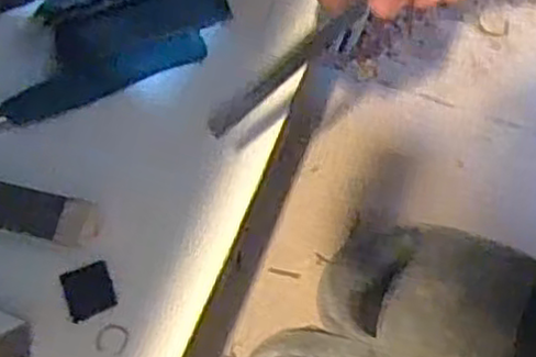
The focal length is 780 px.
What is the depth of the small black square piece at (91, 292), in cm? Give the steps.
Edge pixels: (80, 266), (97, 315)
Actual span ≈ 3.0 cm
Span in the image = √((97 - 80)² + (315 - 266)²) = 52 px
Distance = focal length · actual span / span in the image = 780 · 3.0 / 52 = 45.0 cm
